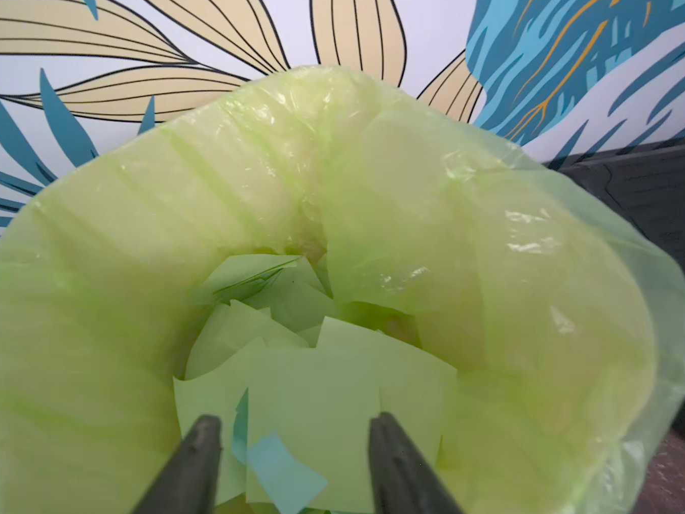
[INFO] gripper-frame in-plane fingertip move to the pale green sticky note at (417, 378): 66 mm right, 57 mm down
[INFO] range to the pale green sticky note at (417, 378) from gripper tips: 109 mm
